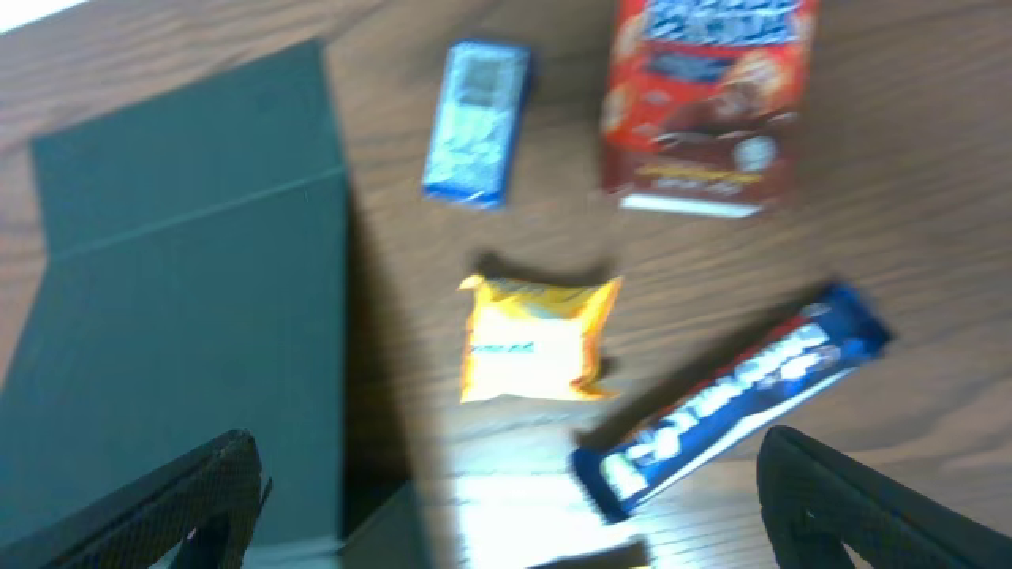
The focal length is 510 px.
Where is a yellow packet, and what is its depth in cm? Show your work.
Location: (535, 323)
Opposite edges: (467, 339), (600, 337)
Apparent size = √((600 - 467)² + (339 - 337)²) = 133 px
Actual size ≈ 6.1 cm
Distance = focal length × actual size / apparent size = 510 × 6.1 / 133 = 23.4 cm
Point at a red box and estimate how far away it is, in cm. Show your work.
Location: (707, 54)
Opposite edges: (608, 93), (795, 111)
Apparent size = √((795 - 608)² + (111 - 93)²) = 188 px
Actual size ≈ 7.5 cm
Distance = focal length × actual size / apparent size = 510 × 7.5 / 188 = 20.3 cm
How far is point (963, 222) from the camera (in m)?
0.225
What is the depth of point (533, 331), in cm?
22.7
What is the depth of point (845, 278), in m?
0.233
